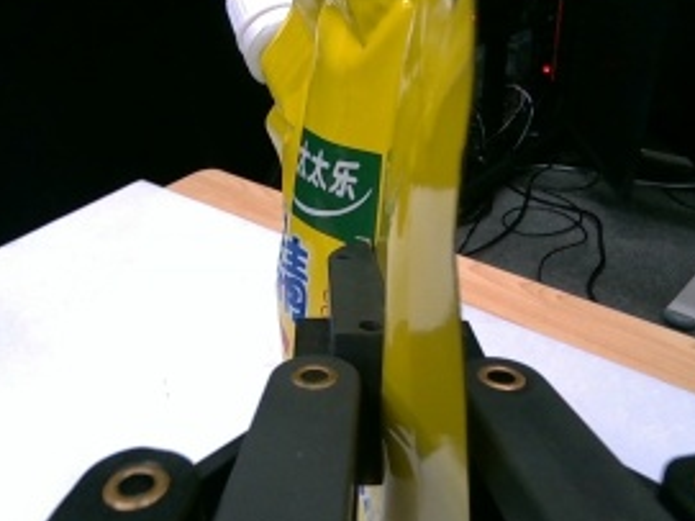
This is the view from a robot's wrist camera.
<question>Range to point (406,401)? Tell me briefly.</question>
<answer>Maybe 7 cm.</answer>
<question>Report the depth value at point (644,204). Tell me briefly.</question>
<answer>Estimated at 175 cm.</answer>
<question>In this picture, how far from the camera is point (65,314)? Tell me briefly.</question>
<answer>It's roughly 45 cm from the lens.</answer>
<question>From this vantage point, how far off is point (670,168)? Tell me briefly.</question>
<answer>Maybe 182 cm.</answer>
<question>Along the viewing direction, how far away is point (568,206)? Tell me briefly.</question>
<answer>It's roughly 179 cm from the lens.</answer>
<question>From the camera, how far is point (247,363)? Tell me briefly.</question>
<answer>The depth is 37 cm.</answer>
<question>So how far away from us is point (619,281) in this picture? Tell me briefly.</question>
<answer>Somewhere near 147 cm.</answer>
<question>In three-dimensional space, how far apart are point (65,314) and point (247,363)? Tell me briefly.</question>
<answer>Best guess: 18 cm.</answer>
